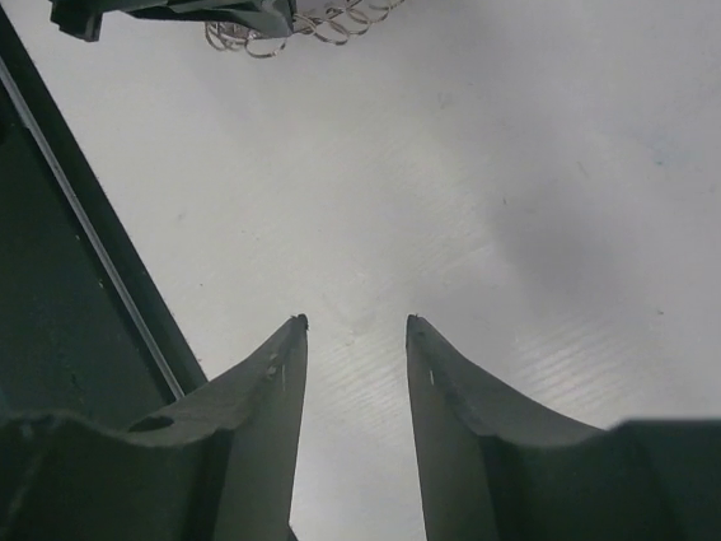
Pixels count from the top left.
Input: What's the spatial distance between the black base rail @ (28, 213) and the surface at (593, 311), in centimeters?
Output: 39.5 centimeters or so.
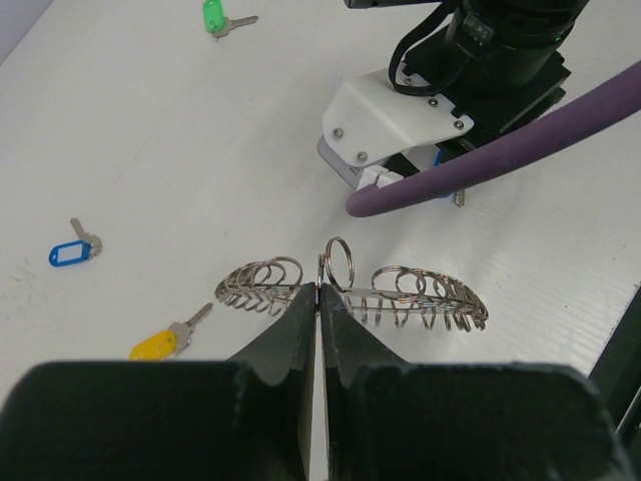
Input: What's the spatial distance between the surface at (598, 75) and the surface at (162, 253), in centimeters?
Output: 41.7 centimeters or so.
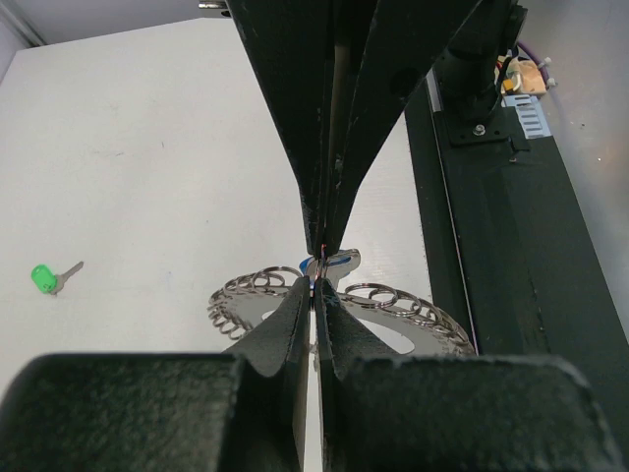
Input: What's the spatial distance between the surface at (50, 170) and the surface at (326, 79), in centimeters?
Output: 63.2 centimeters or so.
